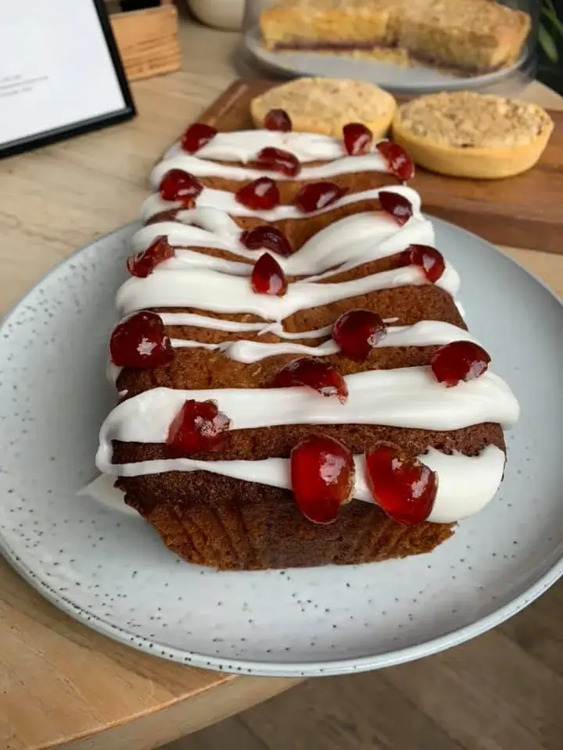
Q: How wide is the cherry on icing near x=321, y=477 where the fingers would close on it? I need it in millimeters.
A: about 18mm
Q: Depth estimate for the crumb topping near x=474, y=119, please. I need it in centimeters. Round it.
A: about 56cm
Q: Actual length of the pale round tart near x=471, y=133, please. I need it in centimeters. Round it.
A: about 8cm
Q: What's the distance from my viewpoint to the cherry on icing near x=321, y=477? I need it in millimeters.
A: about 335mm
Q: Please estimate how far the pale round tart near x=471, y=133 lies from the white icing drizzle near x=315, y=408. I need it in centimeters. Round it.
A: about 25cm
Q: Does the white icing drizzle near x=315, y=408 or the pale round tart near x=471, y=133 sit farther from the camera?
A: the pale round tart
